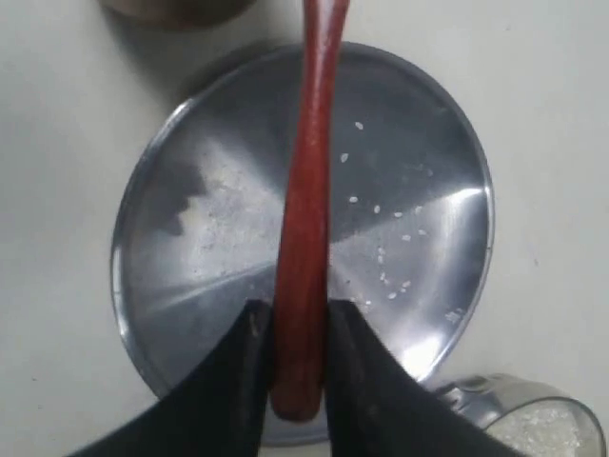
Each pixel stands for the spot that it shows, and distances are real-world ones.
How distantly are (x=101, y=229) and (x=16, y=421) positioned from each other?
90mm

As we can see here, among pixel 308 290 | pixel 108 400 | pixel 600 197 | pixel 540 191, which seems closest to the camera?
pixel 308 290

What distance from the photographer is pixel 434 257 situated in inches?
10.71

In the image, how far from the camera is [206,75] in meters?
0.206

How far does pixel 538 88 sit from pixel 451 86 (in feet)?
0.213

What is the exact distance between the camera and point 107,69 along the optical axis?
192mm

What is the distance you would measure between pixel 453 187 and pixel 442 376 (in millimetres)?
122

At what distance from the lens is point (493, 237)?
0.270 meters

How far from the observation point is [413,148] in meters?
0.252

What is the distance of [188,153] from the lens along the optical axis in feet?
0.673

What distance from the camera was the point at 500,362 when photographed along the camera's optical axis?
31.6 cm

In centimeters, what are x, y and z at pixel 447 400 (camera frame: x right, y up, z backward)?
(7.7, -10.2, -25.2)

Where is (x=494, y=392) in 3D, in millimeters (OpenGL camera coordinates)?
(98, -95, -244)

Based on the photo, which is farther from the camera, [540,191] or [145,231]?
[540,191]

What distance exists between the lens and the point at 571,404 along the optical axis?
0.258 metres

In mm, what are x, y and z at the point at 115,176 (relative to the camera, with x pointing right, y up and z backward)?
(-80, 14, -200)

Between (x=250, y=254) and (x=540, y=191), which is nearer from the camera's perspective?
(x=250, y=254)

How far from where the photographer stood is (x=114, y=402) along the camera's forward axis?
21.8 centimetres

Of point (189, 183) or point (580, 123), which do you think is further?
point (580, 123)

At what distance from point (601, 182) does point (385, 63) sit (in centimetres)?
20.0

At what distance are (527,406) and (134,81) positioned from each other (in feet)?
0.808

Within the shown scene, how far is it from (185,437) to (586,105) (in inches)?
12.91

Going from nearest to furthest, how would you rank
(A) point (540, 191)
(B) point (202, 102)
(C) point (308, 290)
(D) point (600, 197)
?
(C) point (308, 290), (B) point (202, 102), (A) point (540, 191), (D) point (600, 197)
